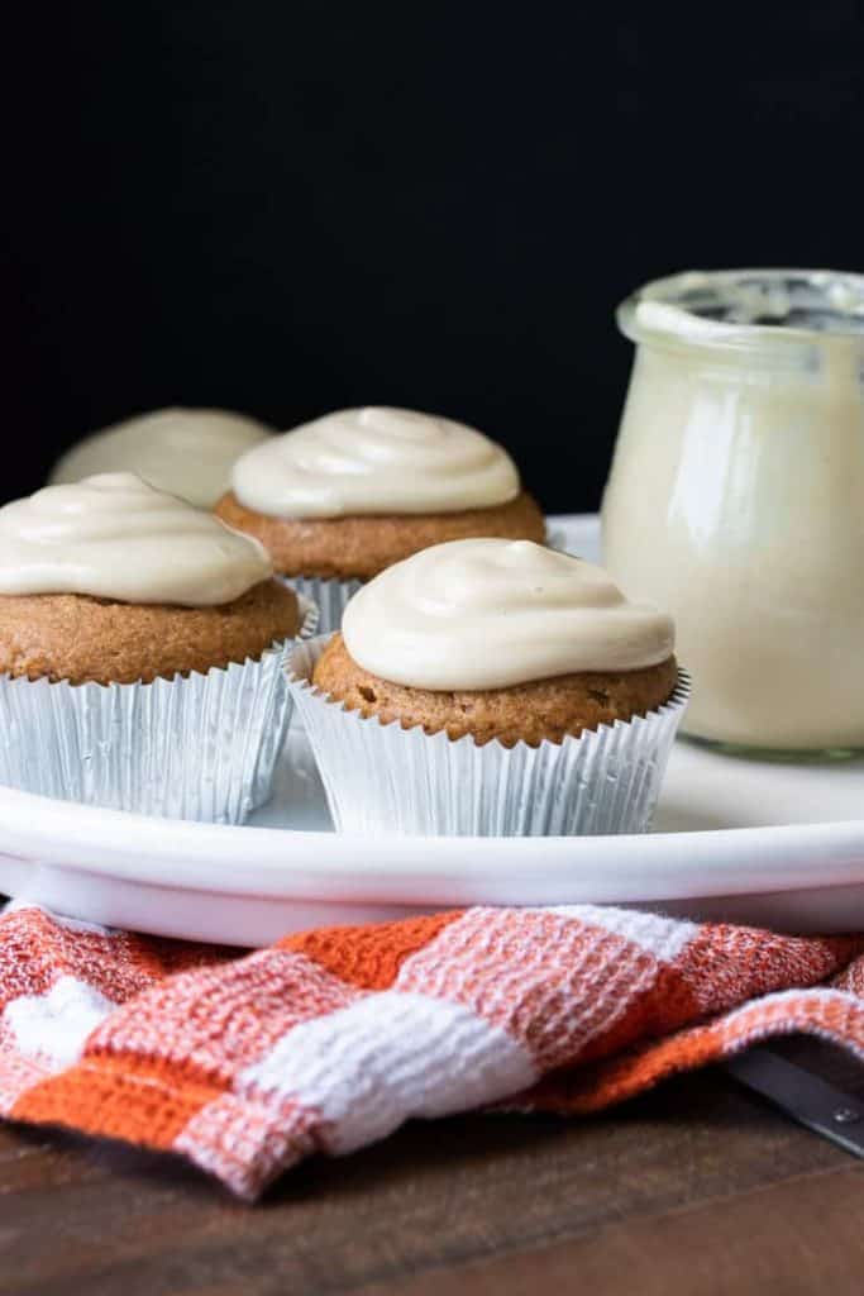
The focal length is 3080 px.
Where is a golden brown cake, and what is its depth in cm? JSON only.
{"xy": [500, 704], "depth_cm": 53.9}
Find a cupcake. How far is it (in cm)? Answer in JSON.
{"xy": [491, 699], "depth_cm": 54.0}
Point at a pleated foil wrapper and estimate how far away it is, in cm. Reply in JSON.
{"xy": [482, 775], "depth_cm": 54.5}
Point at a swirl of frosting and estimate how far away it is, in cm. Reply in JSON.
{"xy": [497, 619], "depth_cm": 53.6}
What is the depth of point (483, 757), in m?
0.540
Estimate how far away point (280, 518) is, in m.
0.655
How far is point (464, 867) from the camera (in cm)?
51.5
